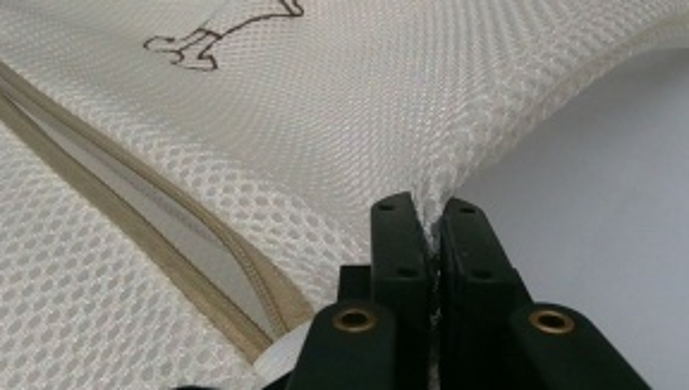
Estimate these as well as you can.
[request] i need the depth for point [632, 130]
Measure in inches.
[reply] 8.4 inches
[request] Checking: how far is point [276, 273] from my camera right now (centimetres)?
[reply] 11.5 centimetres
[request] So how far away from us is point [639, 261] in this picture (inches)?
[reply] 7.0 inches
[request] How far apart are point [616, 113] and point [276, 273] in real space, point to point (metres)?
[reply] 0.179 metres
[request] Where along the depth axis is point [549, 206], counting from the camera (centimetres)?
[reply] 19.6 centimetres
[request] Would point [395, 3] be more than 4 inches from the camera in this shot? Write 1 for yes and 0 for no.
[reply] 1
